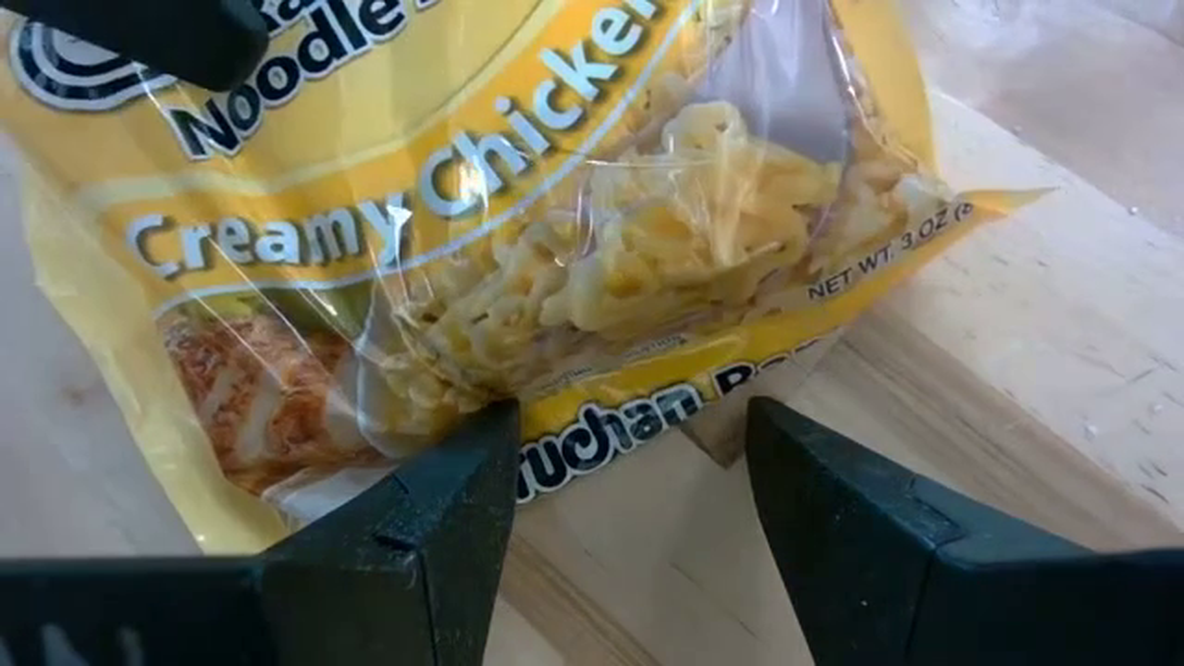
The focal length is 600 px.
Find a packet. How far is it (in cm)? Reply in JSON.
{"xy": [557, 202], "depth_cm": 7.7}
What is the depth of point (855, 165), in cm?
7.9
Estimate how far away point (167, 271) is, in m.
0.084
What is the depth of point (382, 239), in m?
0.081
